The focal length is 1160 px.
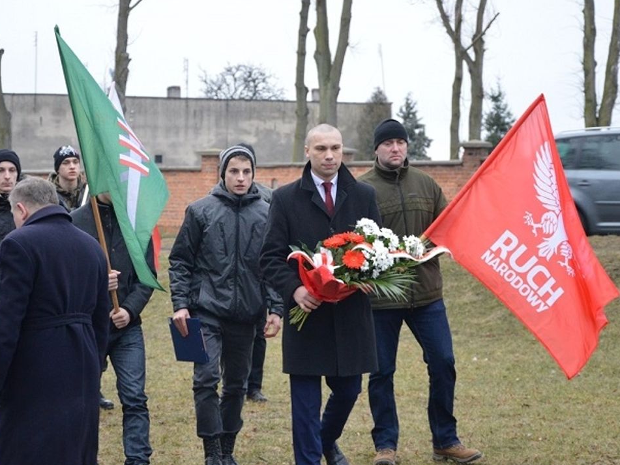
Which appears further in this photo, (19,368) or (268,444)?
(268,444)

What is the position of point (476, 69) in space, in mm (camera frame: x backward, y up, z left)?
(-31671, 4471, -4560)

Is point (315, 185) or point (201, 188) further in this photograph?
point (201, 188)

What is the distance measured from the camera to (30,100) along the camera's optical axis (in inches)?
2348

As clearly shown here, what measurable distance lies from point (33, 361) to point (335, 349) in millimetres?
1883

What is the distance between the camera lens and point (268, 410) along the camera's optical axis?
10256 mm

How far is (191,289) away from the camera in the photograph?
760cm

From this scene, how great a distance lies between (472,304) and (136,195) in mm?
10395

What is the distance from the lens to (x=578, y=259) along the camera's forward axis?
24.5 ft

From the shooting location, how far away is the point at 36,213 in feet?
18.3

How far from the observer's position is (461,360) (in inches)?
549

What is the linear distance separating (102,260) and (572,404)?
6186mm

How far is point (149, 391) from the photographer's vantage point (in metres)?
11.4

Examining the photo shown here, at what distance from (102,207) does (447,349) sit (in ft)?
8.19

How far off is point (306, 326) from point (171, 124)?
5623 cm

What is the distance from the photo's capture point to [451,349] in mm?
7881

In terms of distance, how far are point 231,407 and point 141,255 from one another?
4.08ft

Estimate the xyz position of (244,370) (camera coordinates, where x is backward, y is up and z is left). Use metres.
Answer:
(-7.70, -0.92, 0.43)

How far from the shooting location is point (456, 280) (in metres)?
18.4

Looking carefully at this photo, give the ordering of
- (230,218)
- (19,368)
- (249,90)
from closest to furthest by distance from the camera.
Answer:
(19,368) < (230,218) < (249,90)

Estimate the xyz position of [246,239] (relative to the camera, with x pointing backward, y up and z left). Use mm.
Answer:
(-7586, -47, 420)

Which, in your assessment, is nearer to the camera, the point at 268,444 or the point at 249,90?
the point at 268,444

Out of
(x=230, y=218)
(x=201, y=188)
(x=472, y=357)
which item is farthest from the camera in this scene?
(x=201, y=188)
